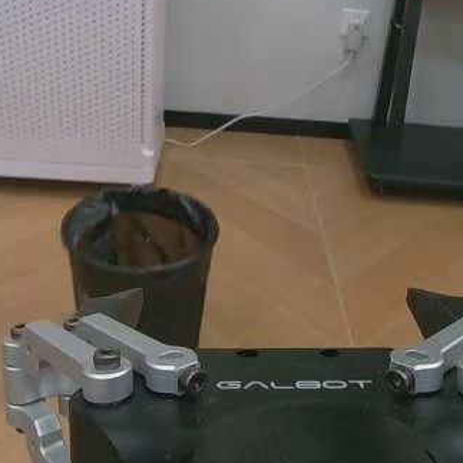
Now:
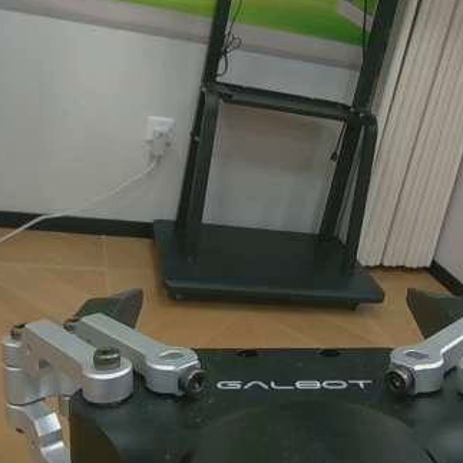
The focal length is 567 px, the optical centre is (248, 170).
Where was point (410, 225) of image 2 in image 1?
out of view
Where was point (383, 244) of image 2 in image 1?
out of view
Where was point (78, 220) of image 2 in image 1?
[274, 120]
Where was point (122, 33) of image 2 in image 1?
out of view
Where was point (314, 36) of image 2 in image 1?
out of view
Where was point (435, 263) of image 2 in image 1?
out of view
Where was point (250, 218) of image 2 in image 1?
[451, 117]
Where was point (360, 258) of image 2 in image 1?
out of view
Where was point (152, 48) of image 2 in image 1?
out of view
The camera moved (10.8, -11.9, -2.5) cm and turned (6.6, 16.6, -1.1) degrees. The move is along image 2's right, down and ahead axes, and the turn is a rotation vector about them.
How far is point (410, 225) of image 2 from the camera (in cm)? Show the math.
In image 1: out of view, so can't triangulate
Depth: about 207.4 cm
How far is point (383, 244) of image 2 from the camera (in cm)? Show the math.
In image 1: out of view, so can't triangulate
Depth: about 207.2 cm
